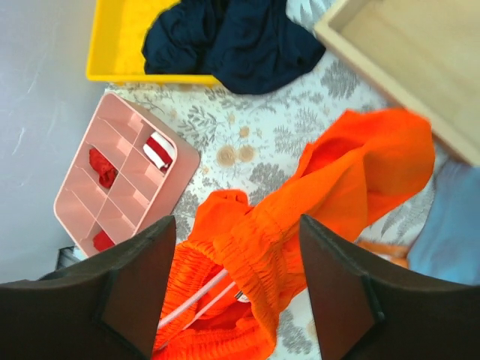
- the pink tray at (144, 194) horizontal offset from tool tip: left: 17.7 centimeters
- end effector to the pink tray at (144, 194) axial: 25.3 centimeters
